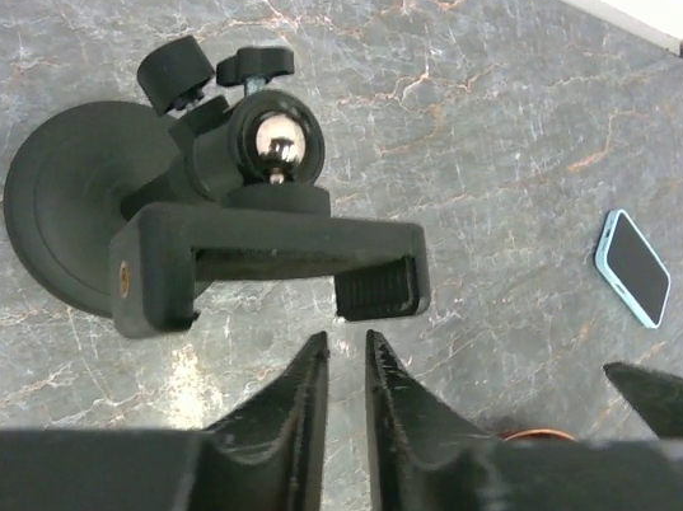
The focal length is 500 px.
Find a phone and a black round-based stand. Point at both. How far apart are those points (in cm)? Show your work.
Phone: at (628, 262), depth ~ 54.8 cm
Black round-based stand: at (99, 150), depth ~ 24.1 cm
Offset in the image plane ~ 43.1 cm
Depth offset = 54.8 - 24.1 = 30.7 cm
Total distance = sqrt(offset in the image plane**2 + depth offset**2) = sqrt(43.1**2 + 30.7**2) = 52.9 cm
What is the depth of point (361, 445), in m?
0.355
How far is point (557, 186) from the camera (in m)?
0.487
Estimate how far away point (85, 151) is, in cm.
23.7
